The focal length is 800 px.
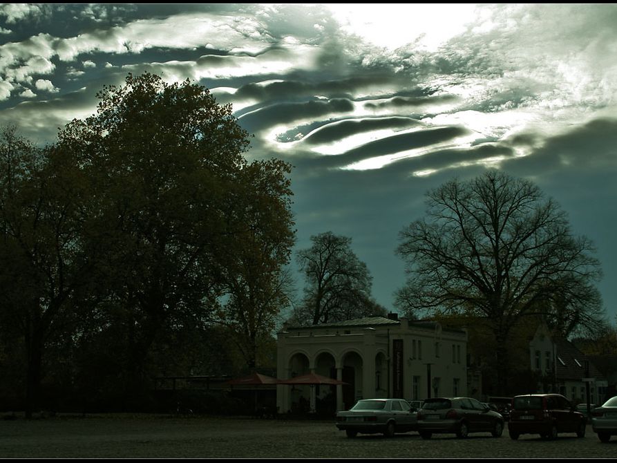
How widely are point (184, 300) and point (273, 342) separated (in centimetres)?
2463

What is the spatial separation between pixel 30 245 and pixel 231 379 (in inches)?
685

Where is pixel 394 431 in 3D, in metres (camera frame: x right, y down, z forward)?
(3.13, 7.32, 29.30)

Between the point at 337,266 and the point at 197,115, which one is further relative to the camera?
the point at 337,266

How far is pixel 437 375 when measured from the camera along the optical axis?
189ft

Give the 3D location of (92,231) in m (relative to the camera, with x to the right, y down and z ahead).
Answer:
(-10.80, 0.02, 40.00)

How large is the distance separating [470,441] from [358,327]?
97.4 feet

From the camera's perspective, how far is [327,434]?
101 ft

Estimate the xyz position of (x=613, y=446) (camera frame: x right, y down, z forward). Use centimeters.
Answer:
(866, 612, 2281)

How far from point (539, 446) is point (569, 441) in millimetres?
3376

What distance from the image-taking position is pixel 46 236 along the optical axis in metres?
38.9

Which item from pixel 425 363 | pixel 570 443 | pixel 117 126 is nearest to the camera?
pixel 570 443

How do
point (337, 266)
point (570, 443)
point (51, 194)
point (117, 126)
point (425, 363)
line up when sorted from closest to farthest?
point (570, 443), point (51, 194), point (117, 126), point (425, 363), point (337, 266)

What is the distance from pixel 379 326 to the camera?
5586 cm

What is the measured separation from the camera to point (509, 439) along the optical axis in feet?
90.6

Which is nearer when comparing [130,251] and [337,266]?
[130,251]

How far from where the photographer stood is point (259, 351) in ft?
198

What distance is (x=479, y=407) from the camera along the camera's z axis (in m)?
29.6

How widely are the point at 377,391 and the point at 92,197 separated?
76.8 feet

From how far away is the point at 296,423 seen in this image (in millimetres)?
41683

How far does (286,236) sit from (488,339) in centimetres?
2824

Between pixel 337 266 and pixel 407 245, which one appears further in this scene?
pixel 337 266

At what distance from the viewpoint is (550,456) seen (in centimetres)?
1930
